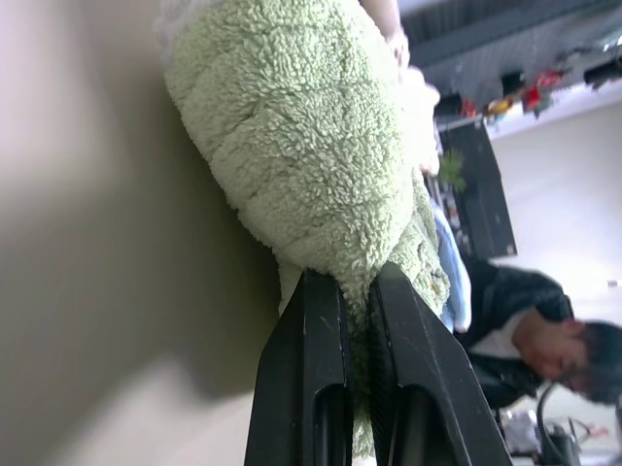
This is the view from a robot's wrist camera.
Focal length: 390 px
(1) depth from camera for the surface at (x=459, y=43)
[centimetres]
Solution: About 92.0 cm from the camera.
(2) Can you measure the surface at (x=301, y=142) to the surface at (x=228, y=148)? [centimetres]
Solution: Estimated: 1.6 cm.
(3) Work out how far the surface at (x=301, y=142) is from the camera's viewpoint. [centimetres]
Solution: Its depth is about 7.5 cm.
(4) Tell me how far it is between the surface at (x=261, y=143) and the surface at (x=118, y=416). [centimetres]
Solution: About 6.0 cm.
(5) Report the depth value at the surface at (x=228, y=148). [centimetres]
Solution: Looks like 7.9 cm.
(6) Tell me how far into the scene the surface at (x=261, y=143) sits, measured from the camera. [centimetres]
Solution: 7.5 cm or so.
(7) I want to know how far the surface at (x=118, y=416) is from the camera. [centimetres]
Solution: About 7.3 cm from the camera.
